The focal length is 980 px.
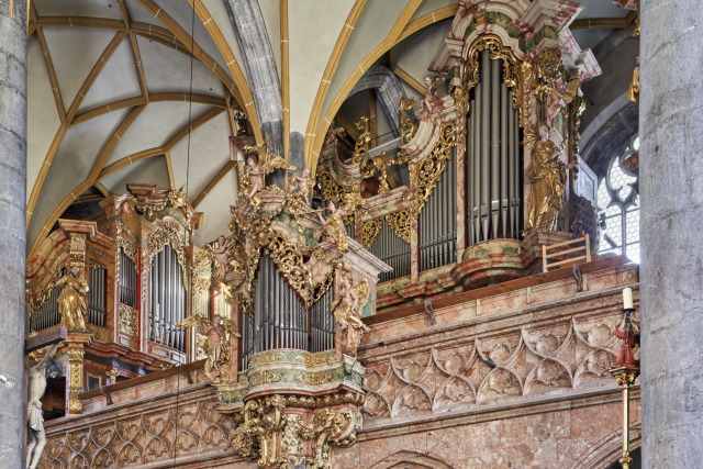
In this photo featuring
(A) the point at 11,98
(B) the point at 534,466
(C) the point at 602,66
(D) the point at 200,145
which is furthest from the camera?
(D) the point at 200,145

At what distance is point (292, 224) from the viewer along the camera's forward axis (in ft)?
38.6

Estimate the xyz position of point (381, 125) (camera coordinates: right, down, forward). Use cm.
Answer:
(47, -169, 1522)

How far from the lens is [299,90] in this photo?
12.6 metres

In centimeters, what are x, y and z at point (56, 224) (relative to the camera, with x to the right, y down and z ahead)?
(-544, -18, 1803)

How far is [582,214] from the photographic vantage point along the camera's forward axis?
38.8ft

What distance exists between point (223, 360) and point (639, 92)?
824cm

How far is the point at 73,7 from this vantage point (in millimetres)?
14539

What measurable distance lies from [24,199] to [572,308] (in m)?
5.88

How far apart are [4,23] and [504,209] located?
751 cm

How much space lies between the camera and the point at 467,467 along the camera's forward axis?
9.94 meters

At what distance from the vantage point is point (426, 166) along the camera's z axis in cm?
1312

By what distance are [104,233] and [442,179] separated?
660 cm

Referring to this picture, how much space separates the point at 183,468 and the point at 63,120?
6.51 meters

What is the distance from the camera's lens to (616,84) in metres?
14.3

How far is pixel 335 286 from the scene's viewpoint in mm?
11312

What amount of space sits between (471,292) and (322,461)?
2542mm

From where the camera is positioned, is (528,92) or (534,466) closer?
(534,466)

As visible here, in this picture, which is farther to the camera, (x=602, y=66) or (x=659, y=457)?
(x=602, y=66)

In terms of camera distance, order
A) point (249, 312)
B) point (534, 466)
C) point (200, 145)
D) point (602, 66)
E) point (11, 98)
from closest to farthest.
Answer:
point (11, 98) → point (534, 466) → point (249, 312) → point (602, 66) → point (200, 145)

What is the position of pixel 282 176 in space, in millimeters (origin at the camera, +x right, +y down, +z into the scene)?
(-858, -727, 12211)

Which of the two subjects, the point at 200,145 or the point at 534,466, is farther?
the point at 200,145

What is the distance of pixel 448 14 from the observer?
13.7 m
